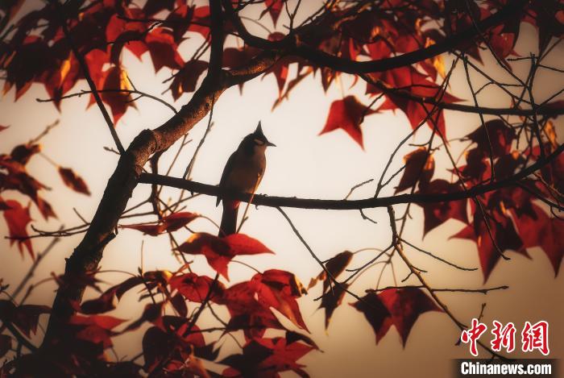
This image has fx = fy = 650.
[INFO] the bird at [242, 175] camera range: 101.4 cm.
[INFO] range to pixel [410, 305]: 66.0 cm.
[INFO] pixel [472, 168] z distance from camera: 74.0 cm.
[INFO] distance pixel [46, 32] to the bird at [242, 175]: 38.7 cm.
